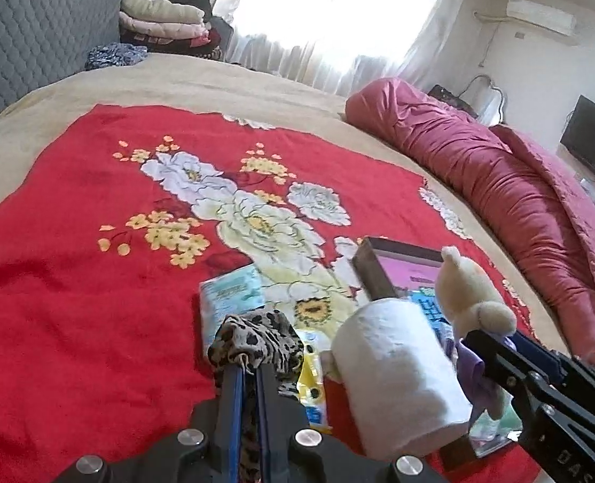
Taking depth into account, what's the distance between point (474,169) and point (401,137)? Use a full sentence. The Euclidean distance from point (474,169) to point (401,137) measures 0.303m.
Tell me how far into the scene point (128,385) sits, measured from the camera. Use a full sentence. Point (128,385) appears at a camera distance of 0.194m.
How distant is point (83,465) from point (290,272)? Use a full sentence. The segment joining point (290,272) and point (83,465) has a length of 0.314m.
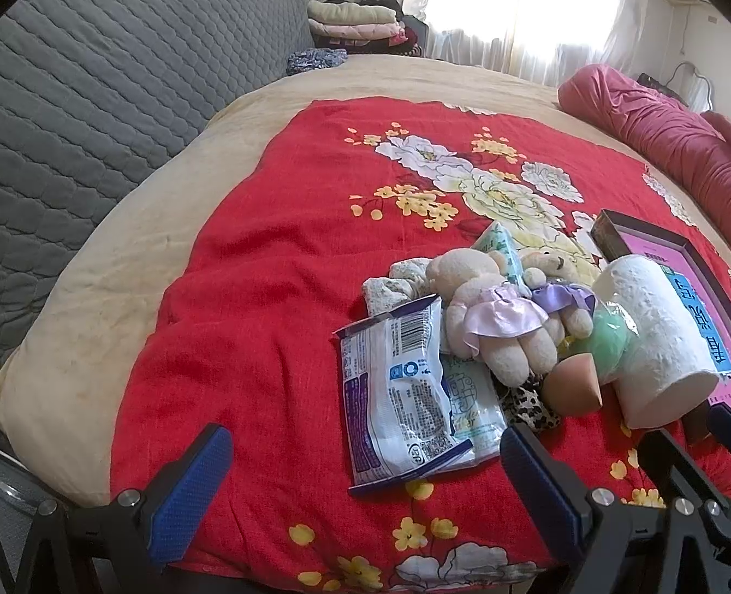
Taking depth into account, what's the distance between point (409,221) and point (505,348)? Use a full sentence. The Euclidean distance from point (409,221) to point (505,348) measures 0.200m.
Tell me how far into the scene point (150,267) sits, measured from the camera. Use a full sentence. Point (150,267) appears at a camera distance of 0.292m.
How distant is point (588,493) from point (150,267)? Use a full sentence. The segment joining point (150,267) and point (588,493) has a length of 0.370m.
